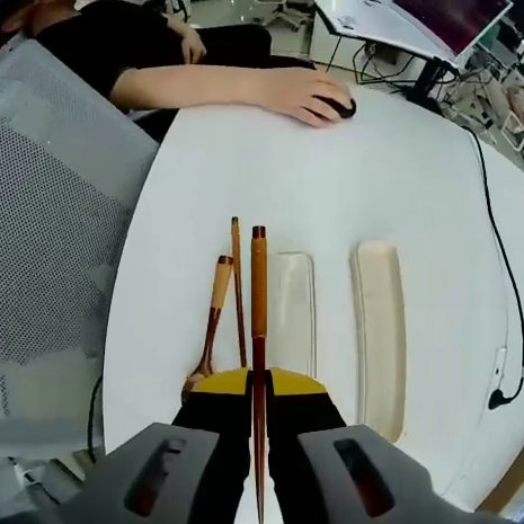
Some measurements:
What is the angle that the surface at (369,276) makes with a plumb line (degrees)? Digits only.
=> 87
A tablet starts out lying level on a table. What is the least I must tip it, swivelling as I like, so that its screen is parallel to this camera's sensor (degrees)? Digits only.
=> 13
